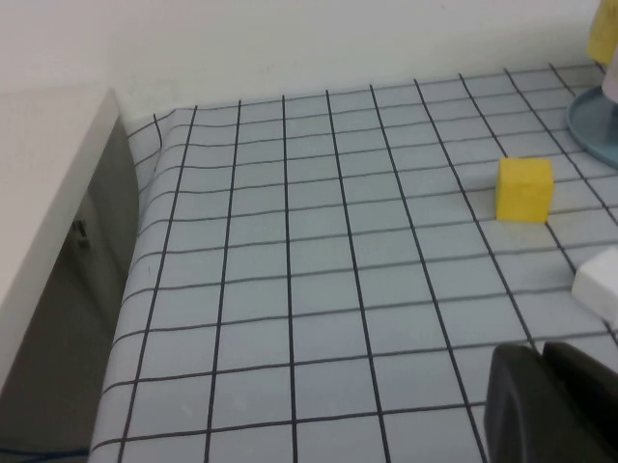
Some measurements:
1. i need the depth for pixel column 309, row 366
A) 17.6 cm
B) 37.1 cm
B
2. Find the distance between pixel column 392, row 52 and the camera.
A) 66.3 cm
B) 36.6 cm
A
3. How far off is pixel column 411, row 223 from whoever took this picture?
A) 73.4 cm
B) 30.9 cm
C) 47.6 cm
C
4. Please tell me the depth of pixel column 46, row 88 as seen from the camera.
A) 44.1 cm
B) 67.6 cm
B
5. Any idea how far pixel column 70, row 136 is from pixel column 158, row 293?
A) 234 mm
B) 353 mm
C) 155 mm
A
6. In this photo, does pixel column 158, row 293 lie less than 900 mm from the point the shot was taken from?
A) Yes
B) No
A
